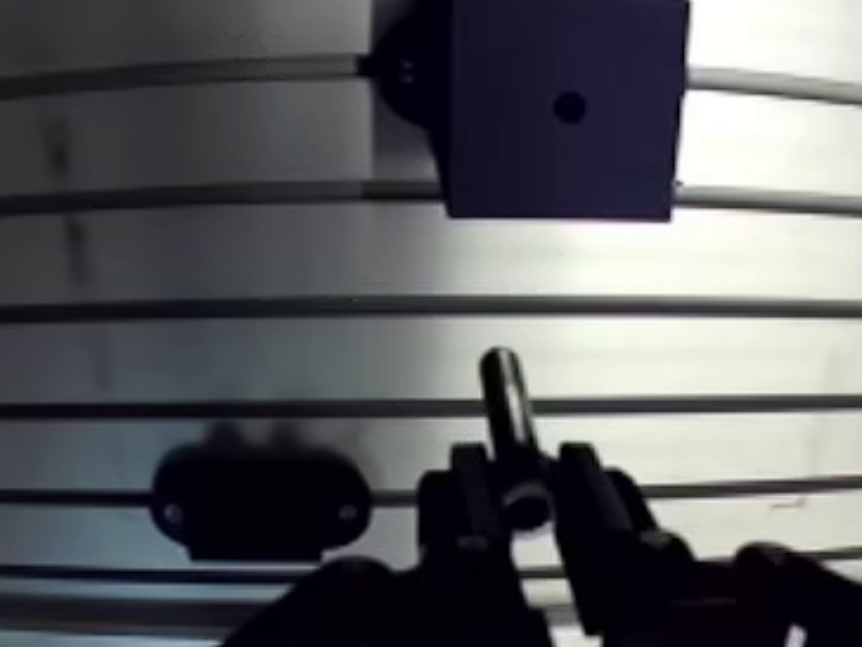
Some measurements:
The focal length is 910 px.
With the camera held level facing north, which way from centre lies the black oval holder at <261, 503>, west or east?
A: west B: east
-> A
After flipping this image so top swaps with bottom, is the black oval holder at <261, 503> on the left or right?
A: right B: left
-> B
